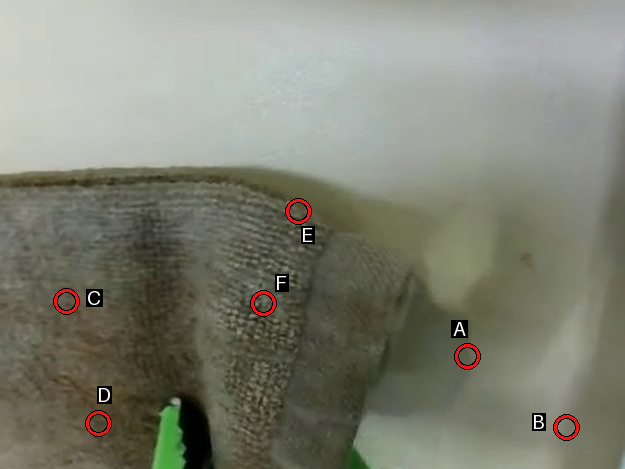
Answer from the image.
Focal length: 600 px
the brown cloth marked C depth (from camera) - 0.137 m
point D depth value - 0.144 m
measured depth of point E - 0.126 m
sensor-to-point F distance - 0.123 m
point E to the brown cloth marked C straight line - 0.062 m
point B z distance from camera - 0.139 m
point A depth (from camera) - 0.136 m
